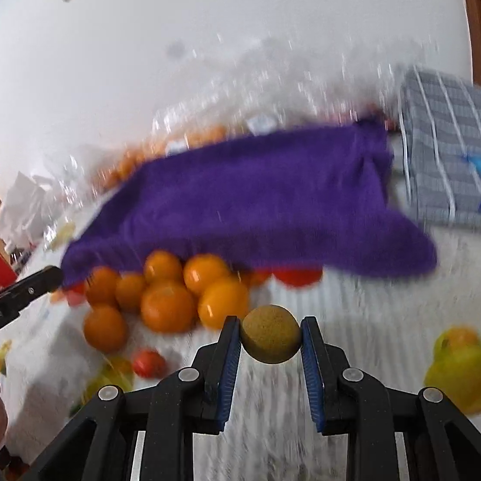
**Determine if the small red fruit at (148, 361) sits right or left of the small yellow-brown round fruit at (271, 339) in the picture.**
left

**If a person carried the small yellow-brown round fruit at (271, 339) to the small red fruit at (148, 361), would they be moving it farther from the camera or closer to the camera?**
farther

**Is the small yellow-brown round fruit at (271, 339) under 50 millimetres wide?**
yes

